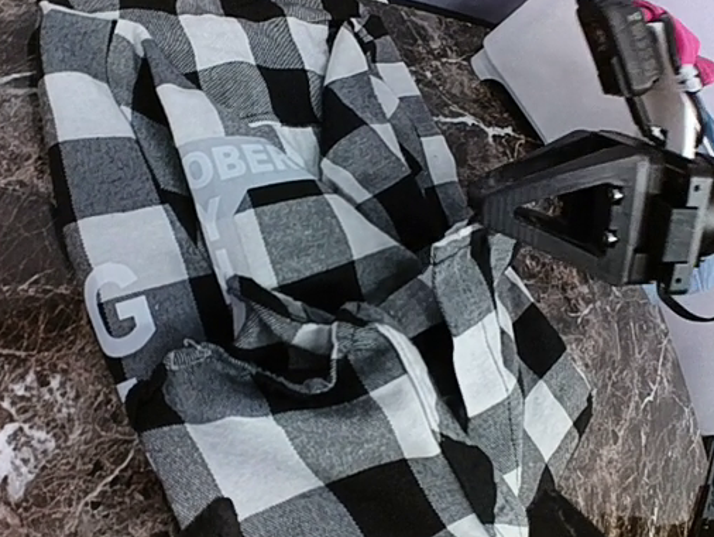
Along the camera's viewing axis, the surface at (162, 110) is 0.212 metres out.
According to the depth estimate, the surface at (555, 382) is 0.284 metres from the camera.
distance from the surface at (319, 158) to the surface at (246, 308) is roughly 0.127 metres
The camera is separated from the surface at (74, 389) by 0.162 metres.
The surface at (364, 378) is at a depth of 0.185 metres.
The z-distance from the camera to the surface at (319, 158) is 0.277 metres.
